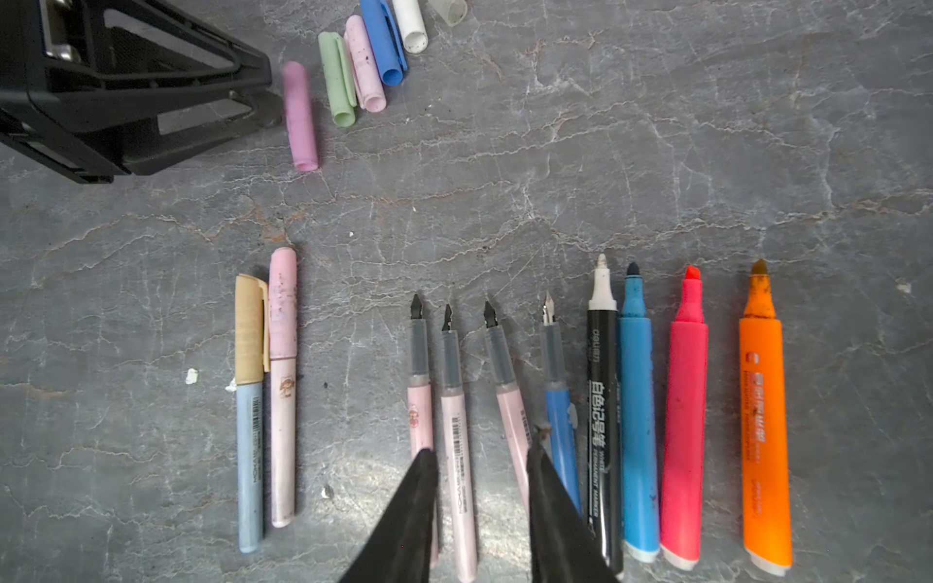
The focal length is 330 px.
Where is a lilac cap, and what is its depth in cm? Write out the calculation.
Position in the image: (300, 115)
Opposite edges: (291, 62), (306, 171)
Size in pixels = √((306 − 291)² + (171 − 62)²) = 110 px
Physical size ≈ 7.2 cm
Depth = focal length × physical size ÷ size in pixels = 330 × 7.2 ÷ 110 = 21.6 cm
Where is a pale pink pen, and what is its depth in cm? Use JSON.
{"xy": [457, 443], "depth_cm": 16.0}
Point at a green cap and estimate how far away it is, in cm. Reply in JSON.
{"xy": [336, 80], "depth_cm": 19.7}
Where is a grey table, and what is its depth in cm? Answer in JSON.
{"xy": [656, 151], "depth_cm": 17.6}
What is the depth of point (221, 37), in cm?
15.8
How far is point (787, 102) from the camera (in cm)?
17.0
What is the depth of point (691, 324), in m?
0.151
